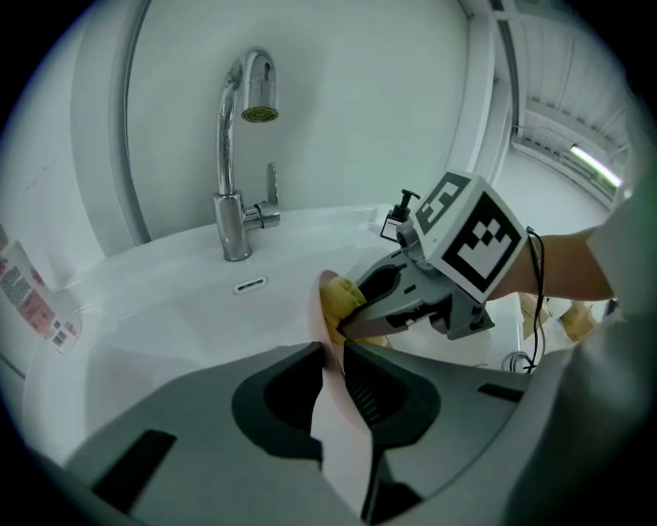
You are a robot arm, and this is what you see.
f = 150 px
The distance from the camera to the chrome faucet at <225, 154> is 144 millimeters.
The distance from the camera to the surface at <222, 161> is 147 millimeters.
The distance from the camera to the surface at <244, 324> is 241 millimeters.
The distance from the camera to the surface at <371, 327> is 141 millimeters.
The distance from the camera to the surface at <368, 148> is 481 millimeters.
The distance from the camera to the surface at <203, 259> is 221 millimeters.
